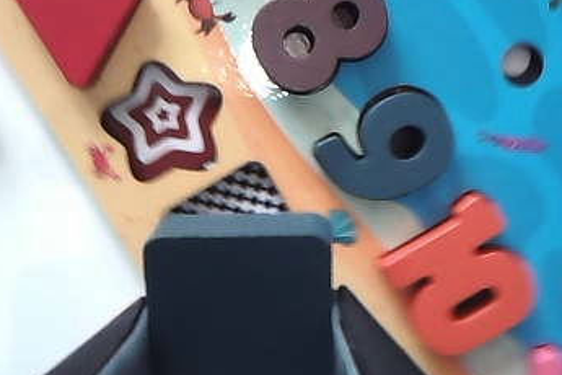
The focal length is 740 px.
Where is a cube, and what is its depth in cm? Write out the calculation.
Pixel: (240, 286)
Endpoints: (146, 311), (330, 307)
Span in the image = √((330 − 146)² + (311 − 307)²) = 184 px
Physical span ≈ 2.8 cm
Distance = focal length × physical span / span in the image = 740 × 2.8 / 184 = 11.3 cm
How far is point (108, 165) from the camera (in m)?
0.227
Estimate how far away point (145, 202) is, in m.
0.229
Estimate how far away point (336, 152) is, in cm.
22.0
